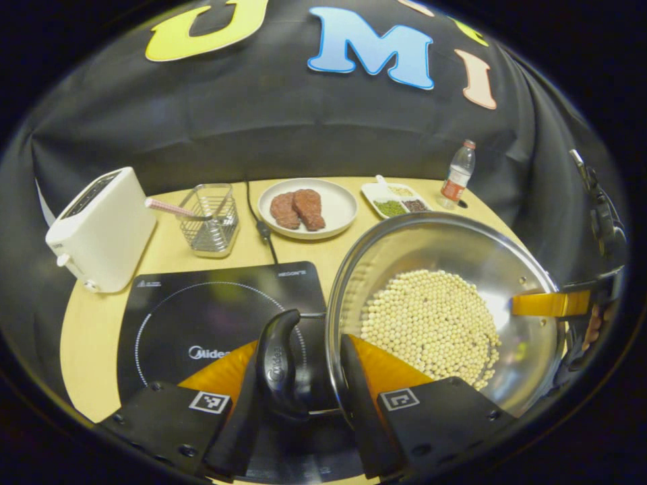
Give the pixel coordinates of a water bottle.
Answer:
(457, 175)

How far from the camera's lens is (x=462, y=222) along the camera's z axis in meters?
0.209

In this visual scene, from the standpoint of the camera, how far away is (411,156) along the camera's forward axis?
0.513m

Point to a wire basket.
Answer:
(210, 219)

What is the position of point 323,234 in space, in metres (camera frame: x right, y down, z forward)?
(0.000, -0.013, 0.299)

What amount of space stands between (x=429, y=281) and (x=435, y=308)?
38mm

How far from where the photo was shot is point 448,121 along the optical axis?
0.398 meters

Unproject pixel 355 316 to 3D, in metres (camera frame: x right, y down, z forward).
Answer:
(0.029, 0.074, 0.177)

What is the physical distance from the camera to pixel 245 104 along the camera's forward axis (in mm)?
339

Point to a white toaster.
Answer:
[102, 229]

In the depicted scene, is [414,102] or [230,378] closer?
[230,378]

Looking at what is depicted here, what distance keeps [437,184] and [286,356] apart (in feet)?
1.883

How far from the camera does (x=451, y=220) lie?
208 millimetres

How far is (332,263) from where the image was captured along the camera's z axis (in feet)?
0.915

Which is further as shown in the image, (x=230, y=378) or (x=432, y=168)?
(x=432, y=168)

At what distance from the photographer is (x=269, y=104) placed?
1.151ft

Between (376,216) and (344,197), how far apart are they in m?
0.071

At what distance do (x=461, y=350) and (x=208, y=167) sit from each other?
60.3 centimetres

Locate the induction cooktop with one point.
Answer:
[207, 316]

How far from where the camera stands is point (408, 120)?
42.0 centimetres
